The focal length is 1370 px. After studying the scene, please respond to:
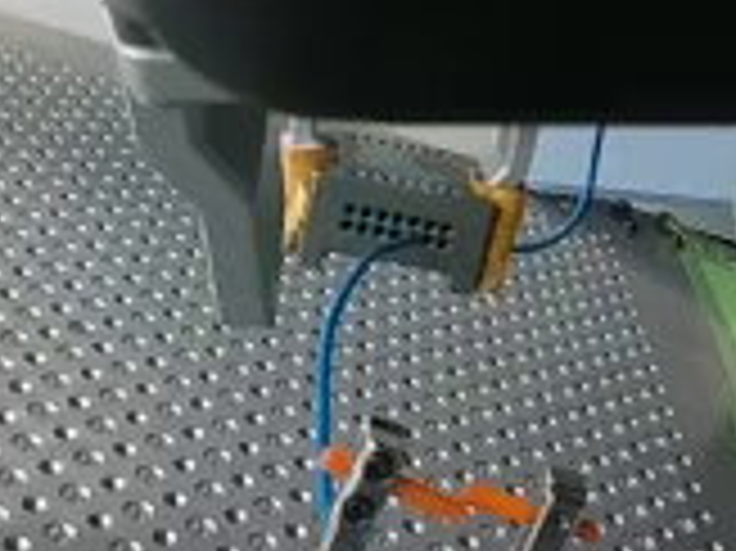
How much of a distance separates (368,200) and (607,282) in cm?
40.0

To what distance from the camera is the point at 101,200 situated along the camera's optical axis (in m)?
0.62

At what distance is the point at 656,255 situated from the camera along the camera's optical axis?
0.78 metres

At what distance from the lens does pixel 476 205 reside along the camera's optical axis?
0.34 meters

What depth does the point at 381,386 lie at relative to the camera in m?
0.55

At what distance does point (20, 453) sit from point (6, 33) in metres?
0.40

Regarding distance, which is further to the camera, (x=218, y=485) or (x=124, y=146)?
(x=124, y=146)

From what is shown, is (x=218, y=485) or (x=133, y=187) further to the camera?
(x=133, y=187)

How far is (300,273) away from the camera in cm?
61.8

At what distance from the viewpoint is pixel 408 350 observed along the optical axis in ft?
1.92

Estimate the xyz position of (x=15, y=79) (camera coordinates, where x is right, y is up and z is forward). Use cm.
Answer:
(-18.3, 10.3, 72.0)

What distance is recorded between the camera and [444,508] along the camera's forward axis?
7.34 inches

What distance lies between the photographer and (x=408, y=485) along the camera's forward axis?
18.5cm

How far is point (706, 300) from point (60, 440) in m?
0.41

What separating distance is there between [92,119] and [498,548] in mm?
342

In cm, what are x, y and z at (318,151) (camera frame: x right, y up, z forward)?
(-1.2, 3.1, 33.6)

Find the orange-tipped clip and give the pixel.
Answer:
(489, 508)

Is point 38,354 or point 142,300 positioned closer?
point 38,354
